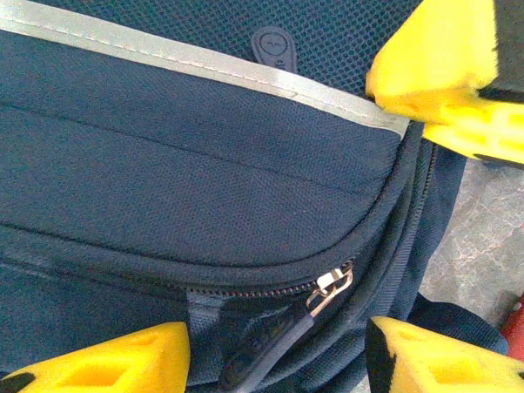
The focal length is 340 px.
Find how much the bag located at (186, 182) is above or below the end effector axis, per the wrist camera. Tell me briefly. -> Estimate: 38 mm up.
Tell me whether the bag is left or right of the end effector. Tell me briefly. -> That's left.
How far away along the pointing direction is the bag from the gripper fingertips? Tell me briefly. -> 18 mm.
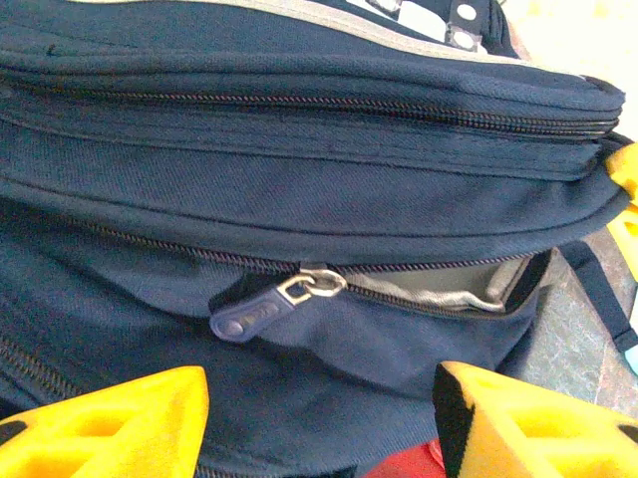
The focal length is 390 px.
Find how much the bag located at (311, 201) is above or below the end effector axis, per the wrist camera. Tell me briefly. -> Estimate: 35 mm up.
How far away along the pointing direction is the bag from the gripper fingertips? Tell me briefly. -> 32 mm.
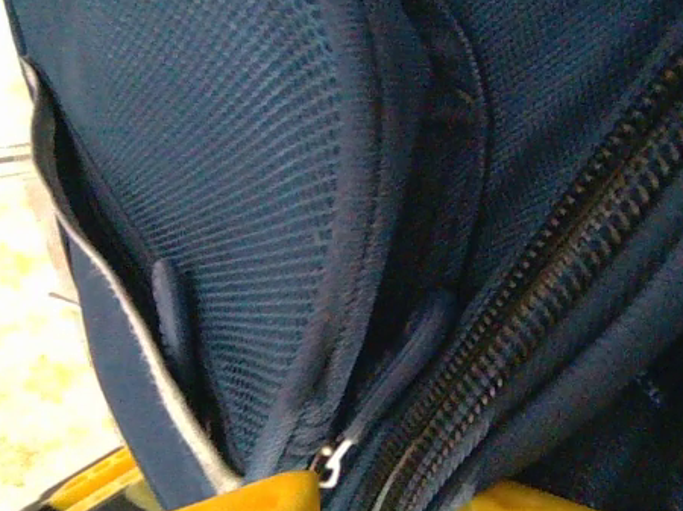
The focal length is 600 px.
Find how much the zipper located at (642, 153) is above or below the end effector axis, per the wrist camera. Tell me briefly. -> Estimate: 56 mm up.
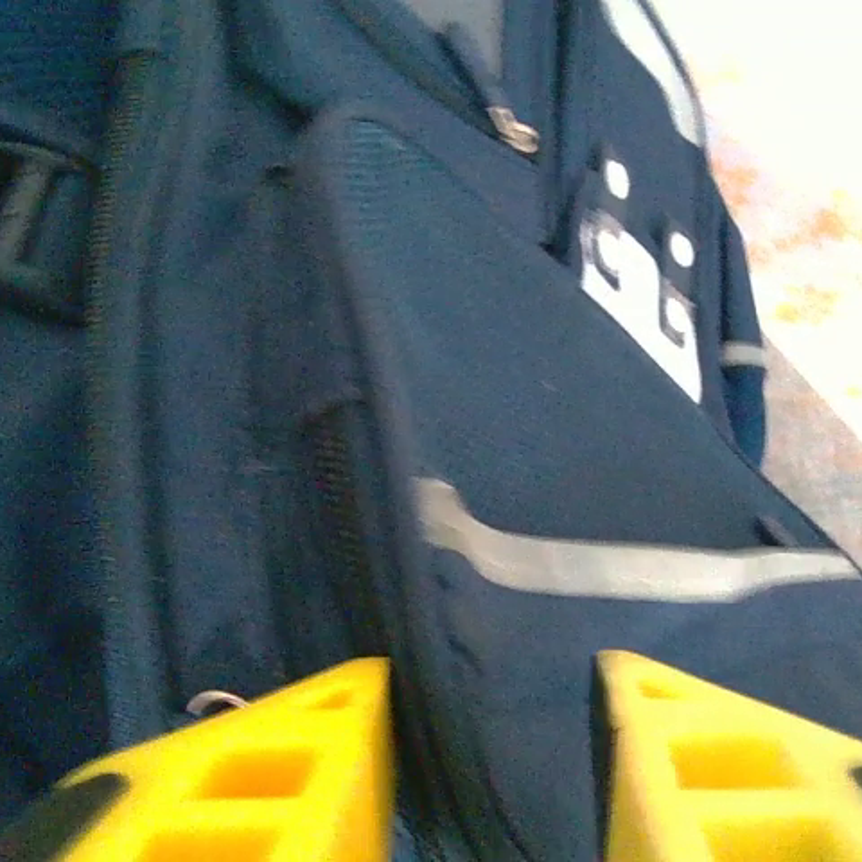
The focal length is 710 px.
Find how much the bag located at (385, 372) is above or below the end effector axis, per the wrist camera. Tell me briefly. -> Estimate: 39 mm up.
